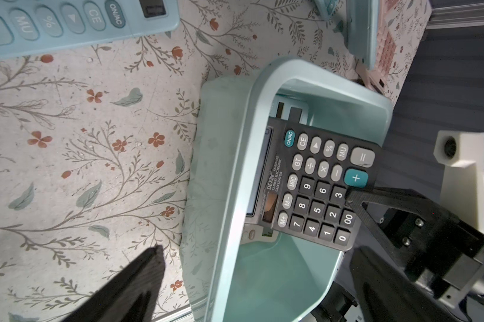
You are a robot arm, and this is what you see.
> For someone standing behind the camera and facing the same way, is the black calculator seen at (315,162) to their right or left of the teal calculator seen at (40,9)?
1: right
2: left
1: right
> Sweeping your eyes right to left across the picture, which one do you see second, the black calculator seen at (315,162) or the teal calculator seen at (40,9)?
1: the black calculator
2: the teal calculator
2: the teal calculator
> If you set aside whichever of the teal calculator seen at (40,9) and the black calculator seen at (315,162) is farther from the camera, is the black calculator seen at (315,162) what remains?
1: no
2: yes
1: no
